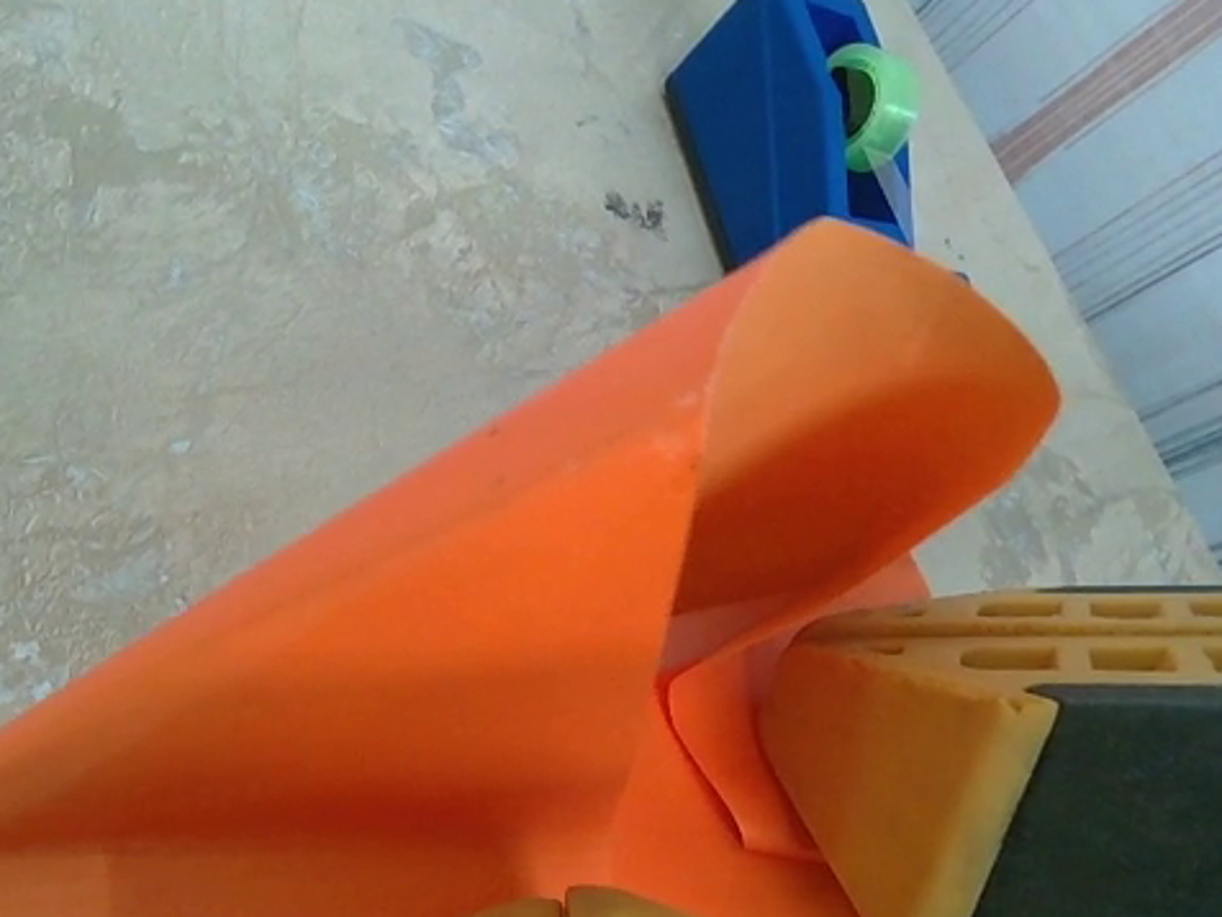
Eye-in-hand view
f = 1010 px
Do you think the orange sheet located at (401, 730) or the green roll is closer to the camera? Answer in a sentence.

I'd say the orange sheet.

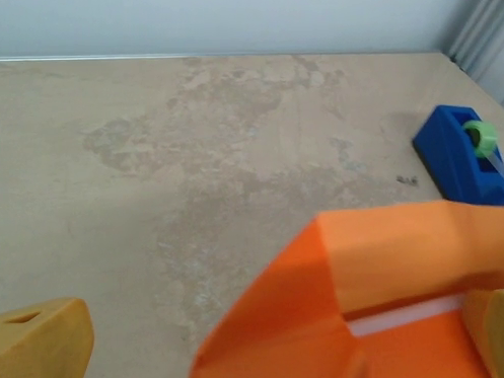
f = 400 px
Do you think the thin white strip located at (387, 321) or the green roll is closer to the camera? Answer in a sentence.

I'd say the thin white strip.

